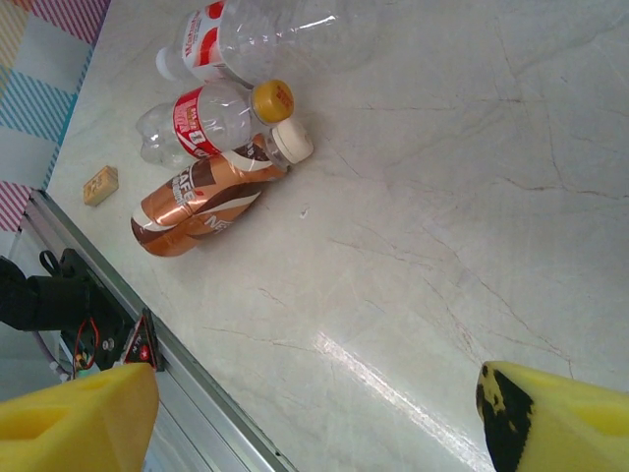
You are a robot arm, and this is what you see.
The brown bottle is roughly 0.051 metres across.
The estimate for the length of the brown bottle is 0.165 metres.
Of the brown bottle and the small tan block, the one sitting further away is the small tan block.
